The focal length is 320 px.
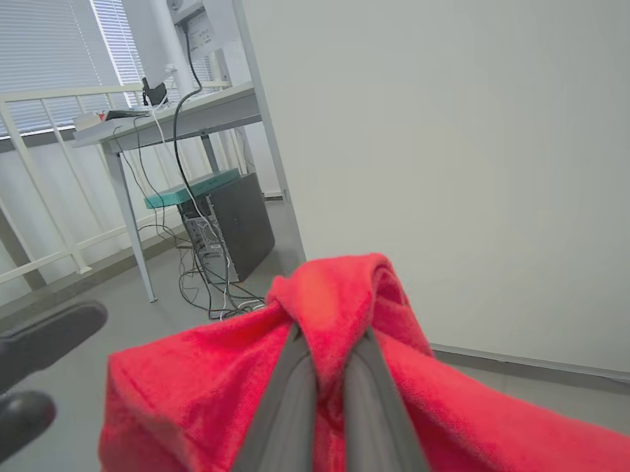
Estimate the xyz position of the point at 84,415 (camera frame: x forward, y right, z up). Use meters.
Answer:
(0.960, -0.715, -0.557)

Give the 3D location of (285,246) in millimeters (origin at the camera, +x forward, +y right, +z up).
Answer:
(2056, -188, -68)

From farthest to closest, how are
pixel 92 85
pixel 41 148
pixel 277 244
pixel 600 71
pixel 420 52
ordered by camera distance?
pixel 92 85
pixel 41 148
pixel 277 244
pixel 420 52
pixel 600 71

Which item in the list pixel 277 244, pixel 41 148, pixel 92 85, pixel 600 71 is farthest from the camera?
pixel 92 85

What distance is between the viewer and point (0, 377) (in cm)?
10.9

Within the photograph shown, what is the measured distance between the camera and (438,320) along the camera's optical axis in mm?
766

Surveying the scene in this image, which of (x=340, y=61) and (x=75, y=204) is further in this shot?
(x=75, y=204)

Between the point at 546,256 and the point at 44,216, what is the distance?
2.964 m

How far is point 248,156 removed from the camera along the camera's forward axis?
11.013 feet

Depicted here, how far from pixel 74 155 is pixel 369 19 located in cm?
267.2

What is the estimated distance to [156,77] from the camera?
1.109 m

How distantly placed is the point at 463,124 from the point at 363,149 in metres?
0.202

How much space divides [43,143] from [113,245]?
0.852m

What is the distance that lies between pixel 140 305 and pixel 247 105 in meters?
1.261

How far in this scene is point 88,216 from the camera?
8.467 ft

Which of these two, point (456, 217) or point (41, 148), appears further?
point (41, 148)

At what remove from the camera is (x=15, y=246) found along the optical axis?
2204 mm

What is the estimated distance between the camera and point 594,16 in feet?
1.458

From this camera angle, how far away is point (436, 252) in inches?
27.60

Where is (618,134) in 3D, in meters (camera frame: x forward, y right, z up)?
(0.477, 0.472, 0.159)

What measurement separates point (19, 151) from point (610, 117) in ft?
9.863

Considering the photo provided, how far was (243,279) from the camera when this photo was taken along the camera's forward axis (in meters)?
1.670

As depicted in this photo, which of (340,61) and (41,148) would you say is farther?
(41,148)
